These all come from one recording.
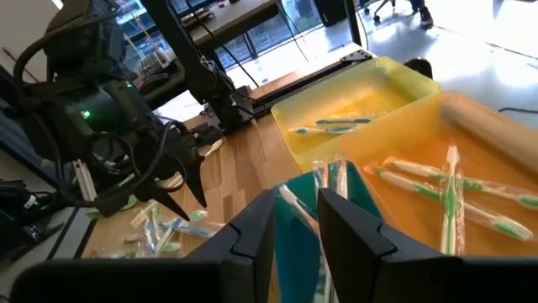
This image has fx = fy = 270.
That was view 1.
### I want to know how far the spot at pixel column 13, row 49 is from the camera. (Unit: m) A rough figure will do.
2.79 m

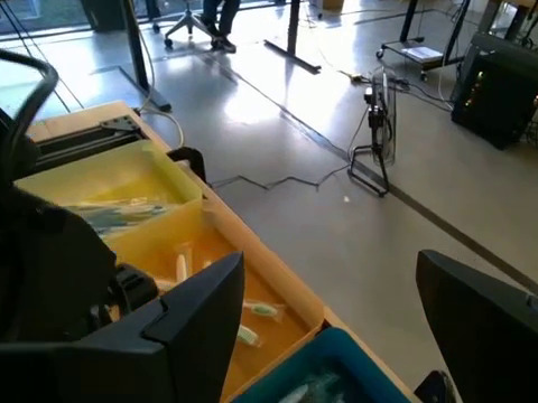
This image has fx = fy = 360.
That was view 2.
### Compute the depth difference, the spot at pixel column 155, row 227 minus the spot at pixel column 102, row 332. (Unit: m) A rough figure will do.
0.45 m

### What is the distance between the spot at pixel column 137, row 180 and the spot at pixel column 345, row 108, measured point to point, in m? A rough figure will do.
2.25 m

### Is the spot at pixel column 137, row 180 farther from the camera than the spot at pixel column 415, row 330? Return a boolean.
False

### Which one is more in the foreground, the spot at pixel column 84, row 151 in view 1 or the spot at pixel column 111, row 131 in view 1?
The spot at pixel column 84, row 151 in view 1

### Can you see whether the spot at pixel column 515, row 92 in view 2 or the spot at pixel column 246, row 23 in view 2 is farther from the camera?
The spot at pixel column 246, row 23 in view 2

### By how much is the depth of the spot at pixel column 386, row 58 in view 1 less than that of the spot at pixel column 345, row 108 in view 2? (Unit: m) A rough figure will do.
2.10 m

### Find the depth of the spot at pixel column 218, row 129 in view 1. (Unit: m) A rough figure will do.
0.40 m

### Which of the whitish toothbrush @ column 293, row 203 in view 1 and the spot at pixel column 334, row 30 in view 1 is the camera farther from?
The spot at pixel column 334, row 30 in view 1

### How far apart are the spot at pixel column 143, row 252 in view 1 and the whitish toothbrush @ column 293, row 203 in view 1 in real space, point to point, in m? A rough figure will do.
0.30 m

